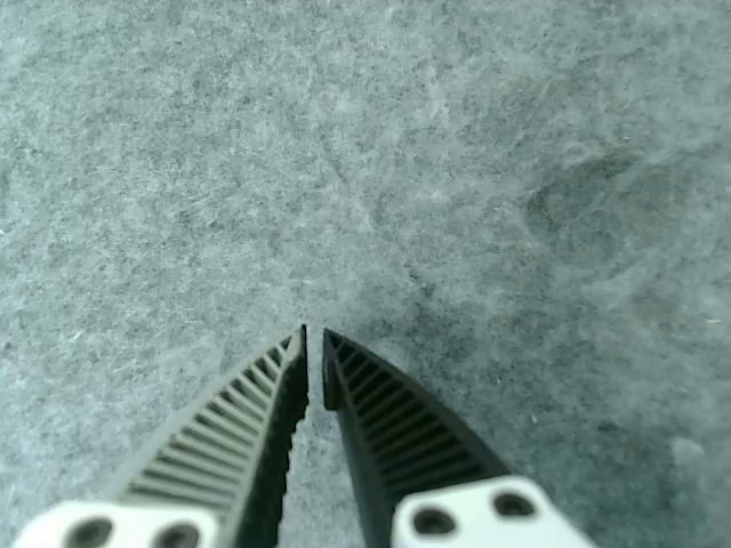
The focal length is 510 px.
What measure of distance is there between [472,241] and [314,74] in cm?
7.4

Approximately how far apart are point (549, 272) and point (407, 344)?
4.5cm

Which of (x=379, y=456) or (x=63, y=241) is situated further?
(x=63, y=241)

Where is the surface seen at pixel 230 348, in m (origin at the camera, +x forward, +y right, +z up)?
(0.154, -0.040, -0.021)

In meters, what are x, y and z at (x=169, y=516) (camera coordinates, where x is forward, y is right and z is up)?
(0.074, -0.028, -0.034)

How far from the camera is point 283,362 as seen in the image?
0.379ft

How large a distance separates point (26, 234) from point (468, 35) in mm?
155

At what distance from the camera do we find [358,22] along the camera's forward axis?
0.549 feet

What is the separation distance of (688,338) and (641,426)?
27 mm

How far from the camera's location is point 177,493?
0.082 m

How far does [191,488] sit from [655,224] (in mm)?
135

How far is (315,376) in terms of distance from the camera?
151mm

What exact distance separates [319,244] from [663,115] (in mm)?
107

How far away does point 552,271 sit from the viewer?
14.7 cm

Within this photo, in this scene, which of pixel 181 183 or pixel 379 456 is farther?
pixel 181 183

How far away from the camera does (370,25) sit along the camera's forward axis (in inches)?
6.56

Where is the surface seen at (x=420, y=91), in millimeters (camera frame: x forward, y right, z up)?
(161, 18, 58)

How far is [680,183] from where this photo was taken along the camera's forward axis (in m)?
0.147

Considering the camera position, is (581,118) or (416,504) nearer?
(416,504)

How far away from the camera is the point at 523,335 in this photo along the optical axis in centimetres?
14.4

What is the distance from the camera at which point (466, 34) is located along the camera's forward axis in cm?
16.1
